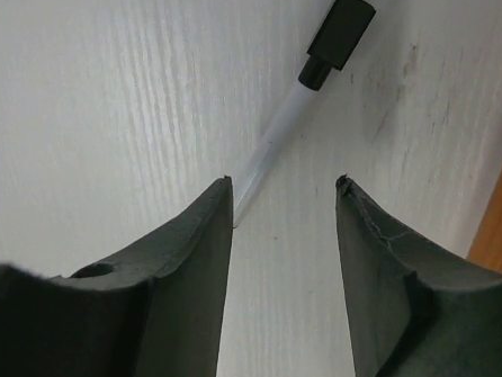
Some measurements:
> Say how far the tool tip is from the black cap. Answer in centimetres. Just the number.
5.9
